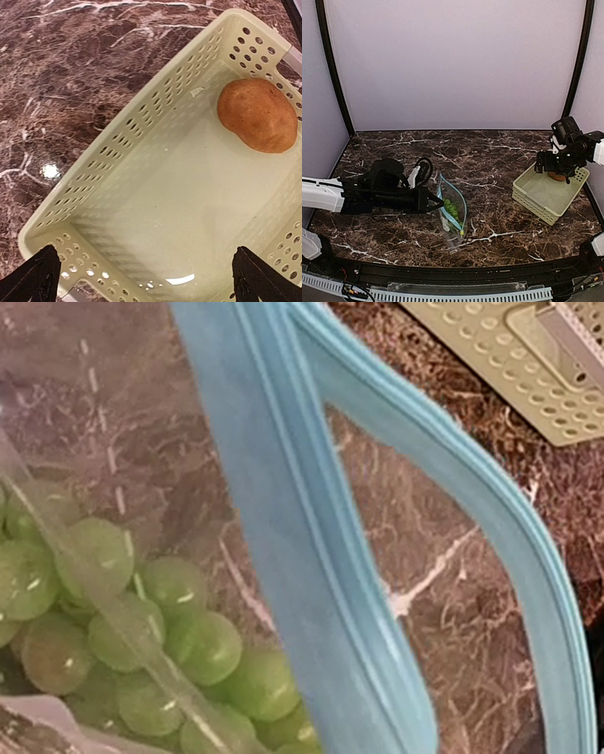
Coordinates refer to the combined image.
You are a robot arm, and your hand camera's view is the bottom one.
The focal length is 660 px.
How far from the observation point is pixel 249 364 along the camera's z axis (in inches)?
2.70

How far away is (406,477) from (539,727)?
0.175 metres

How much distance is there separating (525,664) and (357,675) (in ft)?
1.078

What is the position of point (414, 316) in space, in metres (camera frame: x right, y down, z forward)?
(0.062, -0.119, 0.354)

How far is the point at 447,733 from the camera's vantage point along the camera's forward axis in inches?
12.40

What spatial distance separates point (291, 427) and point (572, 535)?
41.6 cm

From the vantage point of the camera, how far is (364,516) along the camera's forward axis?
306 mm

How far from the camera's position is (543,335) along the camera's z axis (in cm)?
33.4

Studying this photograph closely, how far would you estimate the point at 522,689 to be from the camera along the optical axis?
36.5 cm

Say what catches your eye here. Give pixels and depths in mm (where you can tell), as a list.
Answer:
- zipper [285,381]: 69 mm
- green grapes [66,612]

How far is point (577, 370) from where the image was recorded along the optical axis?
0.349 m

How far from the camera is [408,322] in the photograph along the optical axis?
35.8 centimetres

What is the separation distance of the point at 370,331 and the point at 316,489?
11.17 inches

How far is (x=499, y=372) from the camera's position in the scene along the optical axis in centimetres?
37.8

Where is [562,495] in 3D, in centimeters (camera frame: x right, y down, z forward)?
(18.3, -2.2, 44.0)
